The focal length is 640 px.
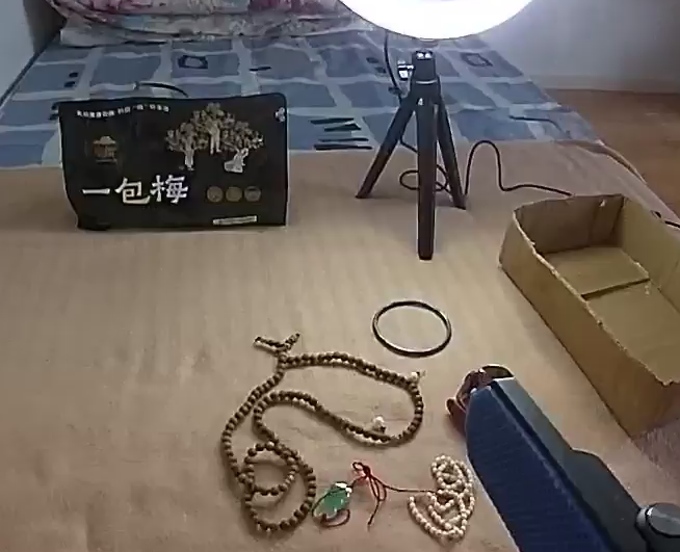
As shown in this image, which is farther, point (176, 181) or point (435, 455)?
point (176, 181)

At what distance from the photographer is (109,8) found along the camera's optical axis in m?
1.18

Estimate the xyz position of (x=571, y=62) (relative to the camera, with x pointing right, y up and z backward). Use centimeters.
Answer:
(82.9, 69.4, -203.2)

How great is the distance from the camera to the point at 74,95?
101.0 cm

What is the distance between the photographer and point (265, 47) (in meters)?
1.25

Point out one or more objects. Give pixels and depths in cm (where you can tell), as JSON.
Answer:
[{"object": "black snack bag", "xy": [174, 162], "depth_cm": 63.6}, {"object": "open cardboard box", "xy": [634, 306], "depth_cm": 60.3}, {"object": "white bead bracelet", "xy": [447, 498]}, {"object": "dark bangle", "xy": [413, 326]}, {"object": "long brown bead necklace", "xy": [318, 405]}, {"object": "tan blanket", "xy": [26, 373], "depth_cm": 47.8}]

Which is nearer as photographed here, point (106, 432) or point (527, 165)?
point (106, 432)

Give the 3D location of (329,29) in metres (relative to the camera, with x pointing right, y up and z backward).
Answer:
(-0.011, 0.543, -1.353)

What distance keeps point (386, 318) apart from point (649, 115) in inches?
70.74

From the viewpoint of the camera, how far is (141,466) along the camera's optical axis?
426 millimetres

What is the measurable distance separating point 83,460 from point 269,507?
13.8 cm

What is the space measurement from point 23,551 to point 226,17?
46.45 inches

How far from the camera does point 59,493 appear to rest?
0.40 m

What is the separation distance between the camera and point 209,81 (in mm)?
1067

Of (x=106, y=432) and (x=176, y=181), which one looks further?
(x=176, y=181)

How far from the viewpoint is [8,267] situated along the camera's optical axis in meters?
0.59

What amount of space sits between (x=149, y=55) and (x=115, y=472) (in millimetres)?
985

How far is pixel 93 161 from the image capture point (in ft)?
2.03
